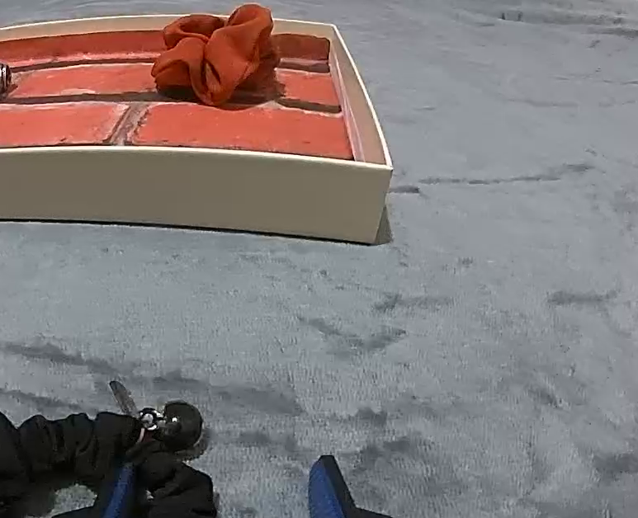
The distance between the lens and the spot at pixel (54, 506) is 9.7 centimetres.
From the spot at pixel (54, 506) to the spot at pixel (320, 181) it is 13.5 centimetres.
The spot at pixel (10, 374) lies at a distance from the spot at pixel (30, 19) of about 55.7 centimetres.
From where the picture was taken, the spot at pixel (30, 19) is about 49.8 centimetres away.
The spot at pixel (287, 316) appears at a camera distance of 16.2 centimetres.
Between the spot at pixel (24, 356) and the spot at pixel (320, 181), the one closer to the camera is the spot at pixel (24, 356).
